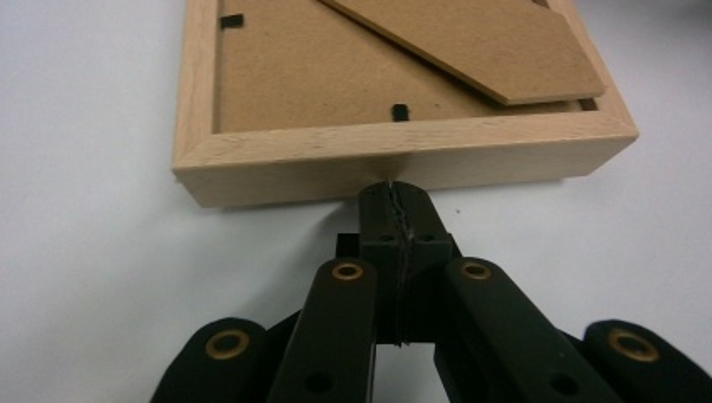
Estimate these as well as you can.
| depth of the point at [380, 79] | 9.7 centimeters. |
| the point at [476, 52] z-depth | 9.5 centimeters. |
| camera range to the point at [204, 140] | 7.9 centimeters. |
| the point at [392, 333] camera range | 7.5 centimeters. |
